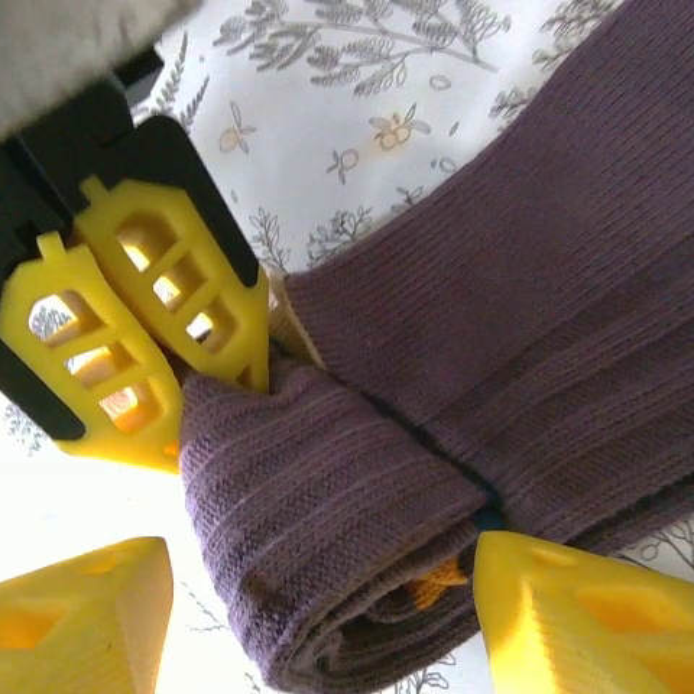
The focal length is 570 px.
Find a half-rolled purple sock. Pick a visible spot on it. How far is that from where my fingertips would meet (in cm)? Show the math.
Where the fingertips would meet: at (323, 561), depth ~ 9.3 cm
Half-rolled purple sock: at (326, 476), depth ~ 9.8 cm
Ahead = object depth - fingertip depth = 9.8 - 9.3 = 0.5 cm
Right of the fingertips ~ 0.0 cm
Down from the fingertips ~ -1.3 cm
Total distance = sqrt(ahead**2 + right**2 + down**2) = sqrt(0.5**2 + 0.0**2 + (-1.3)**2) = 1.4 cm
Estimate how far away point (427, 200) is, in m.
0.129
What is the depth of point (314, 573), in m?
0.087
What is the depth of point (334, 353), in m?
0.131
